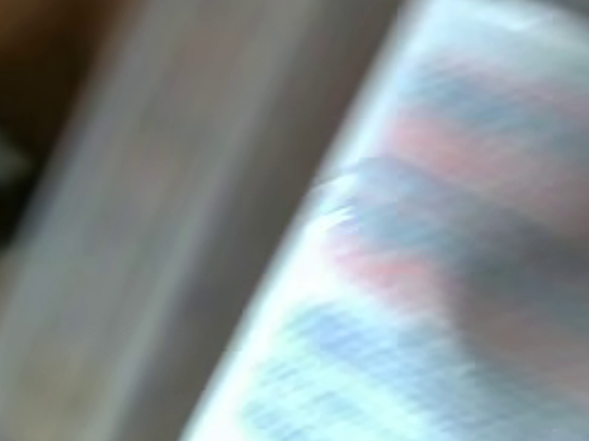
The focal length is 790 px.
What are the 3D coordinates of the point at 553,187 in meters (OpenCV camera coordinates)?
(0.056, -0.007, 0.176)

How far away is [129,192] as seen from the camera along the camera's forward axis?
0.213 m

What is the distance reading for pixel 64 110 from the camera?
220 mm

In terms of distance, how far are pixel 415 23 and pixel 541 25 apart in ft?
0.095

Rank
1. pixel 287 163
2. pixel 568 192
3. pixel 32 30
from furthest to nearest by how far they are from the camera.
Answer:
1. pixel 32 30
2. pixel 287 163
3. pixel 568 192

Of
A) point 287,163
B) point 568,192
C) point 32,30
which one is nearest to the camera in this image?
point 568,192

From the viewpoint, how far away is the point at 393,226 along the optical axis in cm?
18.0

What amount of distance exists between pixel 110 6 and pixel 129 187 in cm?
5.3

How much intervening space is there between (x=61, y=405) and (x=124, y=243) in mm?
48

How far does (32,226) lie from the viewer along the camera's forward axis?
21.9 centimetres

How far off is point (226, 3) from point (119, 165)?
0.053 meters

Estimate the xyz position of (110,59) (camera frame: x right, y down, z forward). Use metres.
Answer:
(-0.052, -0.045, 0.219)

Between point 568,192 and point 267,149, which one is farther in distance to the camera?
point 267,149

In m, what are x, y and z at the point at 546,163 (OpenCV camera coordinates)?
(0.055, -0.012, 0.177)

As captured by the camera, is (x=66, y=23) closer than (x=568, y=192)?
No

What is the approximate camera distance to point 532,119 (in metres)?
0.180

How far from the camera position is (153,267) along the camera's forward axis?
0.209 meters

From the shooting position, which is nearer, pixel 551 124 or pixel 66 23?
pixel 551 124

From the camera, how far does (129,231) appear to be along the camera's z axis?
0.212m

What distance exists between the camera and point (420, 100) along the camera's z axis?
186 millimetres

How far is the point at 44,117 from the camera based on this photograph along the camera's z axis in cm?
22.1

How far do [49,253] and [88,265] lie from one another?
13 millimetres

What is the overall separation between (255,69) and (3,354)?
10.7 centimetres
